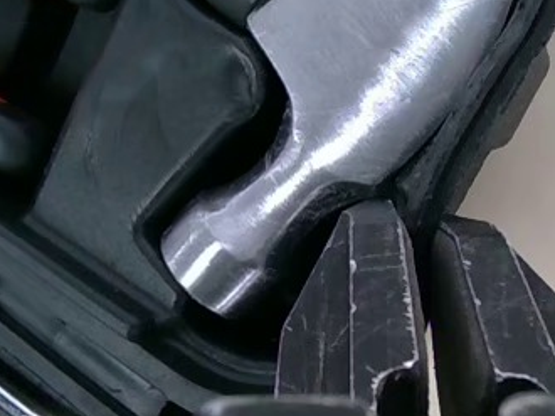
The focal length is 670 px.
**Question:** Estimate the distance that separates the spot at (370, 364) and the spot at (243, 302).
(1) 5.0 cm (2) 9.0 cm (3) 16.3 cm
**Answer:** 1

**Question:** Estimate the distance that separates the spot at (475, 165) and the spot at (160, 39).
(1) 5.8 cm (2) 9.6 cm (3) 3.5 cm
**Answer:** 1

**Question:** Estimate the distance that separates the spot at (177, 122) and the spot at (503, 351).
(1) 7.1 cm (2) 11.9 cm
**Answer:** 1

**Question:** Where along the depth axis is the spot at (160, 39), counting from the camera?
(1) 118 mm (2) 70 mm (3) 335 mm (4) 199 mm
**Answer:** 1

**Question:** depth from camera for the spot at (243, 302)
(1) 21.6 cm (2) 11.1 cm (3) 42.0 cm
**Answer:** 2

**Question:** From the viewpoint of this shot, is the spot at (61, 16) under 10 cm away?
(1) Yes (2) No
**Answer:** 2

